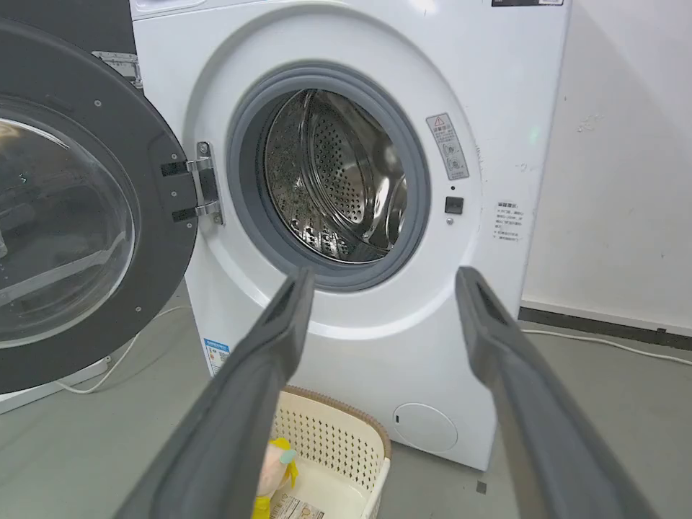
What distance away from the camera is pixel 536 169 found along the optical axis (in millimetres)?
366

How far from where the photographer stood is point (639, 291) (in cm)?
82.8

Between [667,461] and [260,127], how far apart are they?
92.5 centimetres

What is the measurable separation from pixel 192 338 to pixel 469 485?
0.796 meters

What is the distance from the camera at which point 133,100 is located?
494mm

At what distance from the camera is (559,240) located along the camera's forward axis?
872 millimetres

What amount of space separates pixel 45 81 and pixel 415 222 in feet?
1.571

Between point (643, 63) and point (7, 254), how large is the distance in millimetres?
1112

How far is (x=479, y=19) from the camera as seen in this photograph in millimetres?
337

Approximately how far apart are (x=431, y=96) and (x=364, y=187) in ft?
1.605

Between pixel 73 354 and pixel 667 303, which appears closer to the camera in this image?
pixel 73 354

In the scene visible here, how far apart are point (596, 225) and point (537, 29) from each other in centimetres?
67.4

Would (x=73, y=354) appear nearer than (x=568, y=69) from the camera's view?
Yes

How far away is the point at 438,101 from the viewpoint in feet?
1.317

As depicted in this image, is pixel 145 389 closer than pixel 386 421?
No

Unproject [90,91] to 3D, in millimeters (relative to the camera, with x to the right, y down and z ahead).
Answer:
(-323, -212, 461)

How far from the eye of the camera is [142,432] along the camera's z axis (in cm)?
74.0

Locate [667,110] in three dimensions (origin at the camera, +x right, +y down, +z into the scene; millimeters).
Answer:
(676, -314, 669)

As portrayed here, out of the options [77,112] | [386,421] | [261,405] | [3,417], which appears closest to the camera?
[261,405]

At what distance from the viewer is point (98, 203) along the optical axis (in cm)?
48.7

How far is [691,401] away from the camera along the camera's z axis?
68.8 centimetres

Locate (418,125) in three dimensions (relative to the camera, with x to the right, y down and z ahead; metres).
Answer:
(0.088, -0.164, 0.424)

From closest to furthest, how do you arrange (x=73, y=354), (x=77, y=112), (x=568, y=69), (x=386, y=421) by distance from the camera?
(x=77, y=112), (x=73, y=354), (x=386, y=421), (x=568, y=69)
